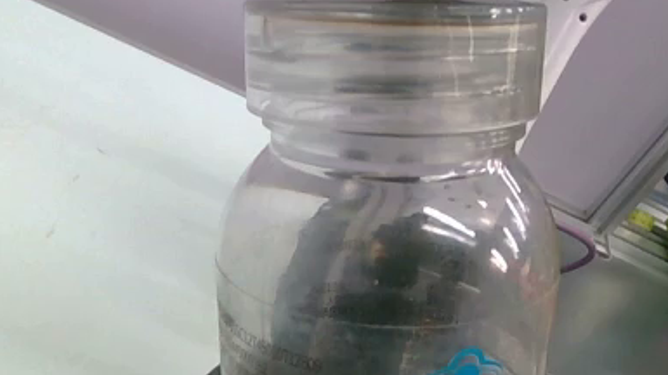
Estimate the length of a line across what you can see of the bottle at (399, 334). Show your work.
Physical size ≈ 5.0 cm
Edges: (221, 334), (547, 334)
Size in pixels = 547 - 221 = 326 px
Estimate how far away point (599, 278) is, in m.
0.76
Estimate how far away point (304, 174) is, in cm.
9.4
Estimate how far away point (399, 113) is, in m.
0.09
